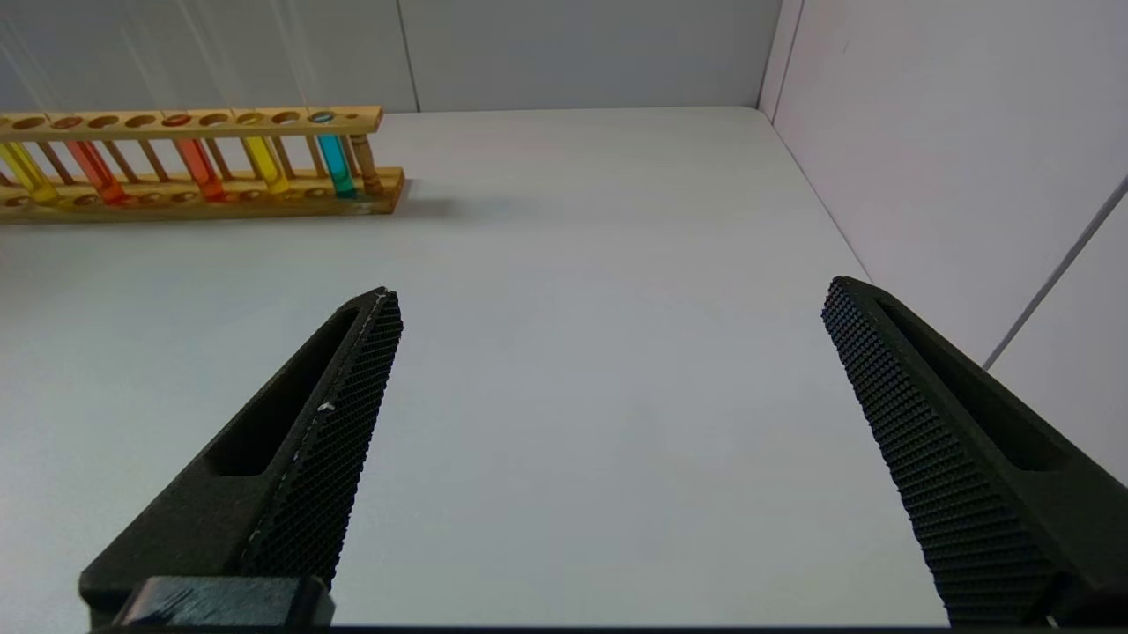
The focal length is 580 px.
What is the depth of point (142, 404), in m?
0.314
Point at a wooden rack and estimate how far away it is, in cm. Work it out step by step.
Pixel: (162, 195)
Endpoints: (200, 110), (202, 218)
Span in the image = sqrt((202 - 200)^2 + (218 - 110)^2) = 108 px
Physical span: about 9.2 cm
Depth = focal length * physical span / span in the image = 580 * 9.2 / 108 = 49.4 cm
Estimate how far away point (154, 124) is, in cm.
47.3
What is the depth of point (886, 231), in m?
0.448
